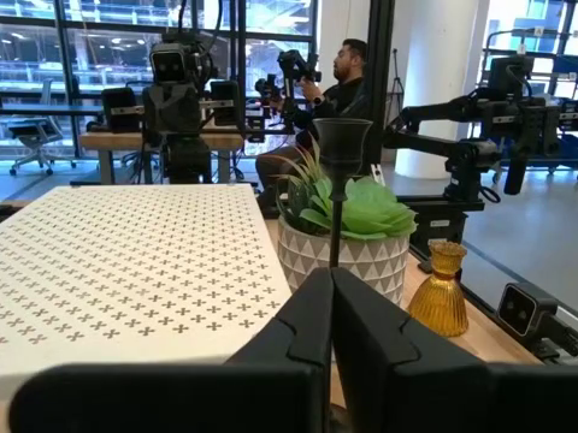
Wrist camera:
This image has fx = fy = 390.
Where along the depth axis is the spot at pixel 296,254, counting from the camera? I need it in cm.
38.1 centimetres

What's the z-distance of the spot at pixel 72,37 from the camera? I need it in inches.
150.3 inches

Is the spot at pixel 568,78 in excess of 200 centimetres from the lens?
Yes

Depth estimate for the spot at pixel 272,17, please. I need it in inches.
152.6 inches

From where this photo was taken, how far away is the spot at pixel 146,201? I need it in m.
0.407 metres

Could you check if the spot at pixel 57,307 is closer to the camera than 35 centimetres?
Yes

